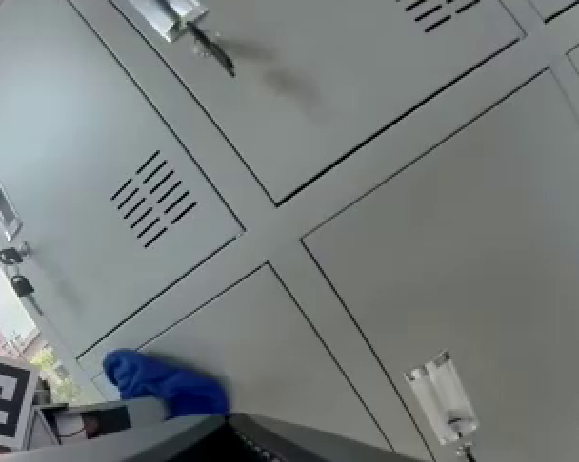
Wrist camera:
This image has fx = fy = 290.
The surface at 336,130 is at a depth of 20.8 cm.
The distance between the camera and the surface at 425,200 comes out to 20.8 cm.
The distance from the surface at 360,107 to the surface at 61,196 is 27.4 cm.
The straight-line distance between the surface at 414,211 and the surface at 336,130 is 8.0 cm.
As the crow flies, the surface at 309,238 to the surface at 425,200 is 8.9 cm.
